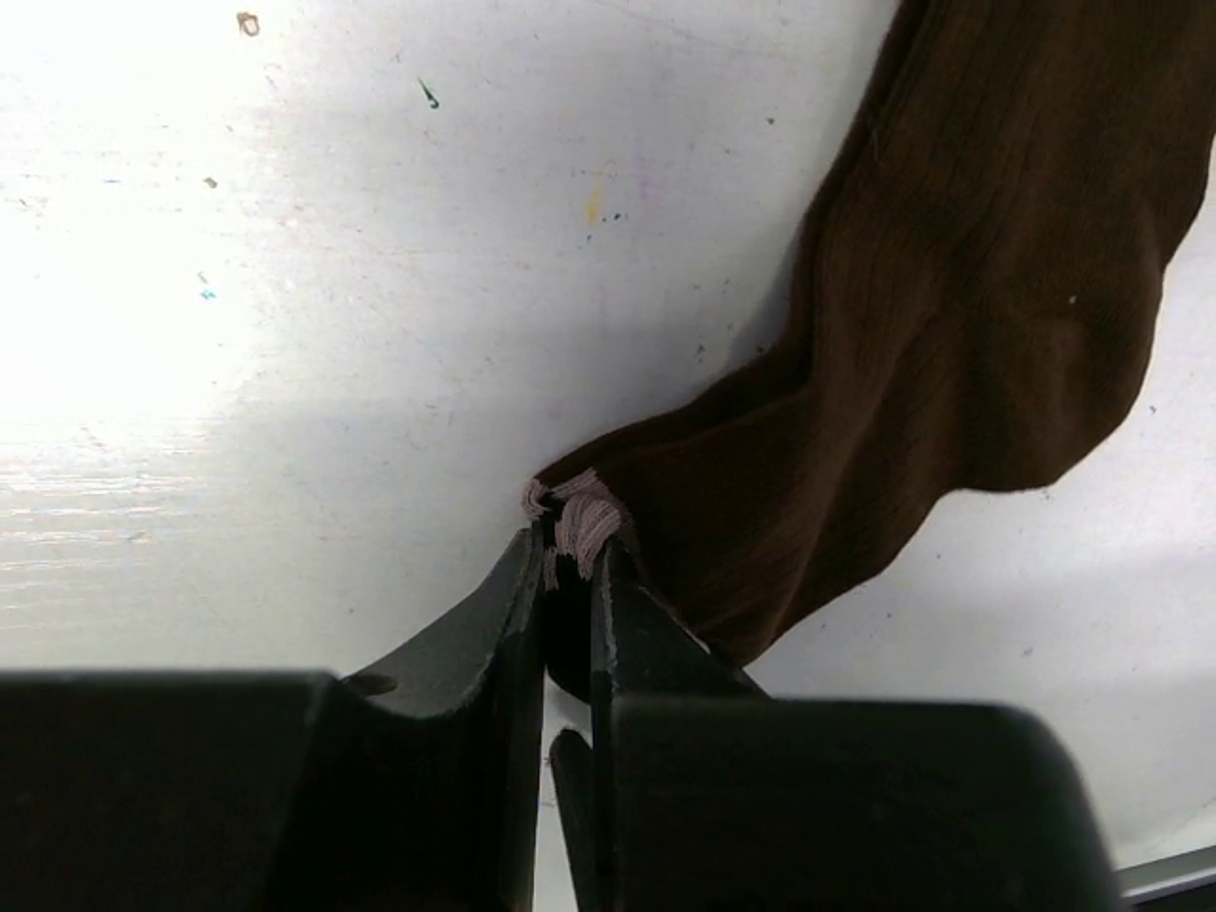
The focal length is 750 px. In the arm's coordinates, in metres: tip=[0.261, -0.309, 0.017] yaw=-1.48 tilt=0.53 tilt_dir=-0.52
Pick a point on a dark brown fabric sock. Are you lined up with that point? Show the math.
Dark brown fabric sock: pixel (964, 346)
Where the gripper would land: (575, 549)
Offset right in the picture ≈ 0.087 m
Offset up in the picture ≈ 0.033 m
Picture right, in the arm's axes = (cos(yaw), sin(yaw)) = (cos(-1.48), sin(-1.48)) = (0.091, -0.996)
Picture up, in the arm's axes = (-sin(yaw), cos(yaw)) = (0.996, 0.091)
Move = offset right × picture right + offset up × picture up = 0.087 × (0.091, -0.996) + 0.033 × (0.996, 0.091) = (0.041, -0.084) m
Goal = tip + move = (0.261, -0.309) + (0.041, -0.084) = (0.302, -0.393) m
Distance to move = √(0.041² + (-0.084)²) = 0.093 m
Lined up (within 0.02 m)? 0.093 ≥ 0.02, so no
